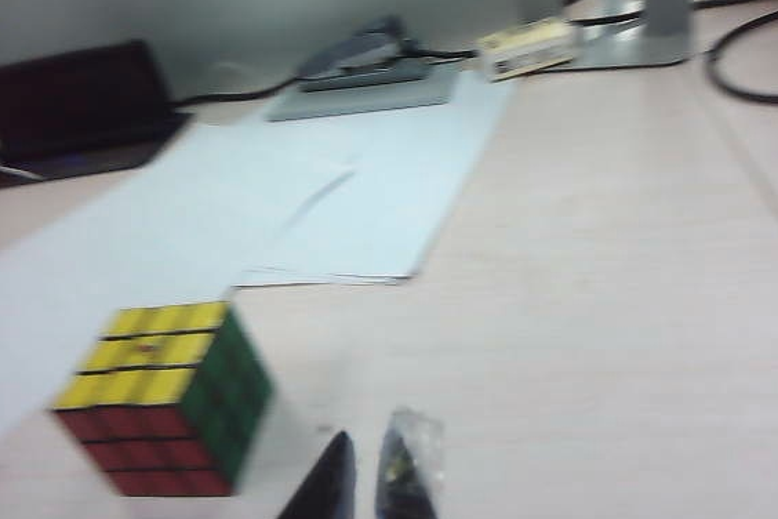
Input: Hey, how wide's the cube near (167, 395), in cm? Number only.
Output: 8.7
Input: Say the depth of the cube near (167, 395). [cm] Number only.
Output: 23.7
